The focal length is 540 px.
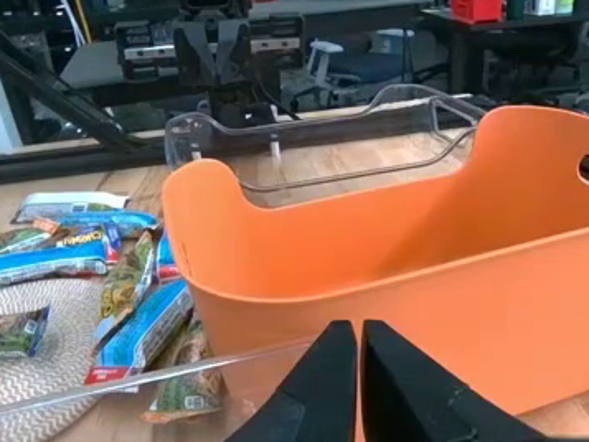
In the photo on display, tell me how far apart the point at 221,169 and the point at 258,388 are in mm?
156

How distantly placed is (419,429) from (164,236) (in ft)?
1.538

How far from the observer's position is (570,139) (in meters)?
0.344

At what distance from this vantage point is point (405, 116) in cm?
79.8

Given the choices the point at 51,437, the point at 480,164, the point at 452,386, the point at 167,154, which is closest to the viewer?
the point at 452,386

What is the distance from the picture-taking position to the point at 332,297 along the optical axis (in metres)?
0.194

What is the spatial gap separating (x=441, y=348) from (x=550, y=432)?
0.103 metres

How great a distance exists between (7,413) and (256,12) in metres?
0.428

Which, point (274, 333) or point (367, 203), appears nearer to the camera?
point (274, 333)

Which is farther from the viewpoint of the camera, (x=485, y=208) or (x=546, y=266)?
(x=485, y=208)

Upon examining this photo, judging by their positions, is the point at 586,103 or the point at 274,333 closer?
the point at 274,333

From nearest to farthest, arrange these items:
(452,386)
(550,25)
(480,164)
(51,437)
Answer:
(452,386)
(51,437)
(480,164)
(550,25)

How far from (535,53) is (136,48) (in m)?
3.609

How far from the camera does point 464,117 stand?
781 millimetres

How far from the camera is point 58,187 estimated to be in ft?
2.380

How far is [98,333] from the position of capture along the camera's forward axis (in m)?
0.368

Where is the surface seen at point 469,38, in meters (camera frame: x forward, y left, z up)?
(2.585, -0.846, 0.877)

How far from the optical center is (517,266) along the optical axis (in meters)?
0.210

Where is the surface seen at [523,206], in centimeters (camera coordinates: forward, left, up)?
(37.8, -16.5, 1.0)

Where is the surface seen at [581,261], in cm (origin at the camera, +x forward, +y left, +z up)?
(22.0, -12.1, -1.7)

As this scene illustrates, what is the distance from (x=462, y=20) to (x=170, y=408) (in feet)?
8.260

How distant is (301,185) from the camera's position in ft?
2.065

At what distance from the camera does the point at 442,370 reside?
78 millimetres
